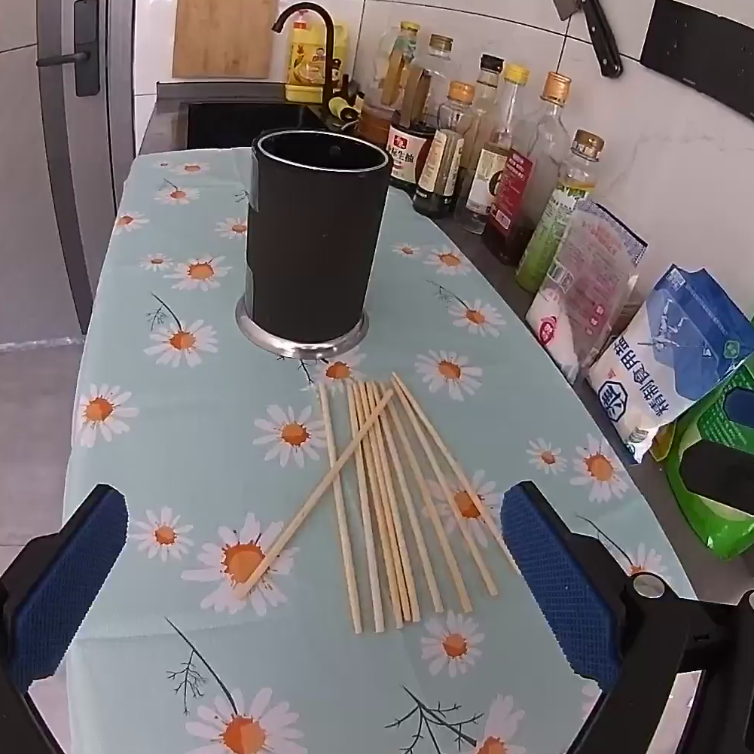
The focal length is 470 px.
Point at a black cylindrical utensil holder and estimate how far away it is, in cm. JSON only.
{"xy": [318, 189], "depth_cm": 29.9}
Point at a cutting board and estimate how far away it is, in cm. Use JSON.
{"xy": [226, 16], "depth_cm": 92.7}
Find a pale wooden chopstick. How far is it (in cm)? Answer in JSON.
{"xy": [306, 508], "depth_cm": 28.6}
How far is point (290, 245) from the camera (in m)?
0.33
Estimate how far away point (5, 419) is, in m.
1.30
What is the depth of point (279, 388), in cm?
36.3
